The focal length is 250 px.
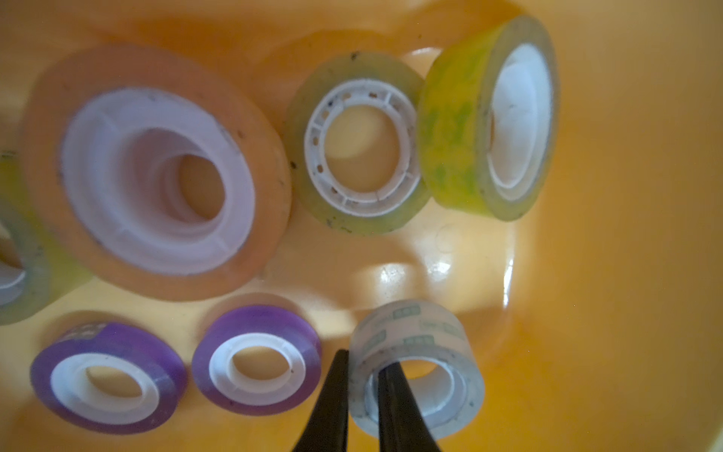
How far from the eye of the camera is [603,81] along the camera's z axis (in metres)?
0.070

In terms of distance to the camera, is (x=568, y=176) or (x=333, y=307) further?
(x=333, y=307)

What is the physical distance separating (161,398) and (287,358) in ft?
0.189

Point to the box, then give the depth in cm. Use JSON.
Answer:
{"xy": [586, 196], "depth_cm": 8.2}

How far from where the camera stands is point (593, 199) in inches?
3.18

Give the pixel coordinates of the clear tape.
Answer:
(422,339)

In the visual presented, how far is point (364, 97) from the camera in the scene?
7.3 centimetres

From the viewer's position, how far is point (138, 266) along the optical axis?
0.064m

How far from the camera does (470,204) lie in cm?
6.7

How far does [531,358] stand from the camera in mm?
110

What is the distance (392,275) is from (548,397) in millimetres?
75

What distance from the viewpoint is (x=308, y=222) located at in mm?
99

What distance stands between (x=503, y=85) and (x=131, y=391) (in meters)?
0.188

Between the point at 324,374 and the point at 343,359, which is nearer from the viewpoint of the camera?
the point at 343,359

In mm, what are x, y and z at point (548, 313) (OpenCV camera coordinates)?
(77, 34, 103)

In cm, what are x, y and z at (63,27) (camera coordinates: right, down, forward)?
(-8.4, -5.1, 7.1)

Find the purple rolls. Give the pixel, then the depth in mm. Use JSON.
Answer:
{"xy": [257, 358], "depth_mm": 116}

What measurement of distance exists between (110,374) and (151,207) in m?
0.100

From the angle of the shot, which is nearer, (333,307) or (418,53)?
(418,53)

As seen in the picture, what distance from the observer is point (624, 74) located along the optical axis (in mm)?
66
